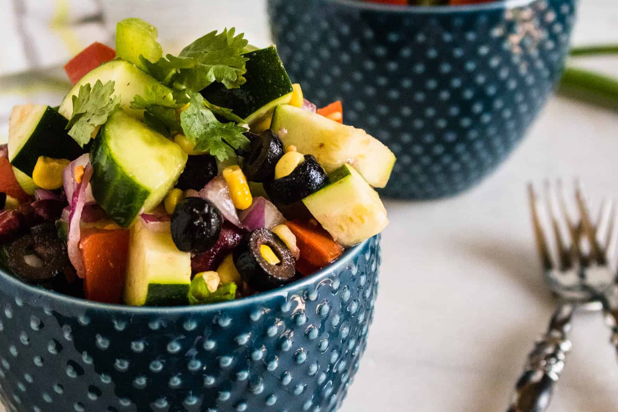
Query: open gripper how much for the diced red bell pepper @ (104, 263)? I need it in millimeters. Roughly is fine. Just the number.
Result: 13
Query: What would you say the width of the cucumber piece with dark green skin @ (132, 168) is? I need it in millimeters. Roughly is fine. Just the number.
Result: 26
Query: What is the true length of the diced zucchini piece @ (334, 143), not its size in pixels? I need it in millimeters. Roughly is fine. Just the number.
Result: 40
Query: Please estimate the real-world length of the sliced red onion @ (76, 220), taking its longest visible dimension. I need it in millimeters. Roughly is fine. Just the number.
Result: 34
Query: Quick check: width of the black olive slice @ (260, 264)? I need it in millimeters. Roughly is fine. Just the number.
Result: 18
